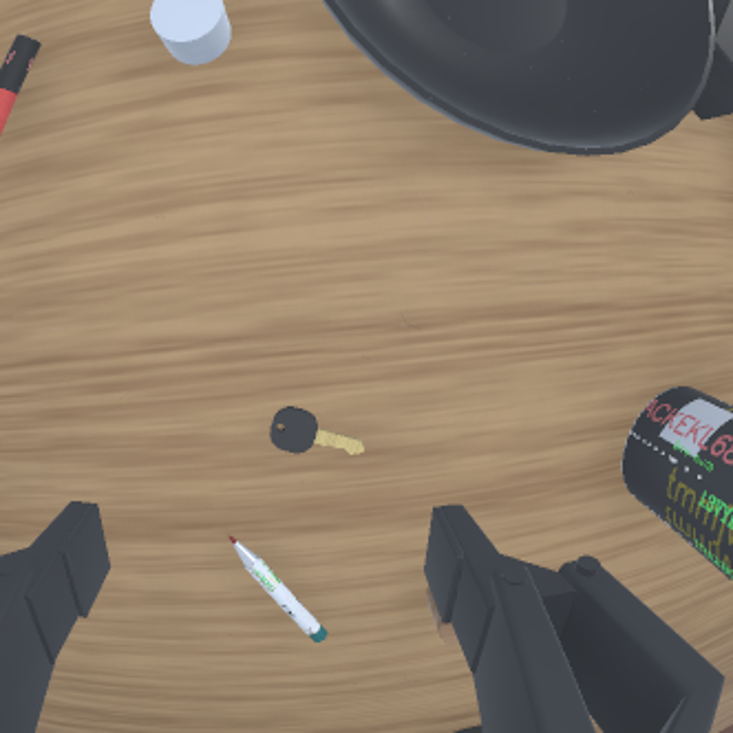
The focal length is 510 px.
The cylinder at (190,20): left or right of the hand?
Going by the photo, left.

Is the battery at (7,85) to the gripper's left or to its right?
My answer: left.

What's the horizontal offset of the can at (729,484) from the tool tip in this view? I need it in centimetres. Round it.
Close to 19 cm right.

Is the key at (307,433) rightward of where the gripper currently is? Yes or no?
Yes.

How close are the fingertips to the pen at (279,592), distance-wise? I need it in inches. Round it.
7 in in a straight line.

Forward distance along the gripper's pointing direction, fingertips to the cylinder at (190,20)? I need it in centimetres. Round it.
Around 11 cm forward.

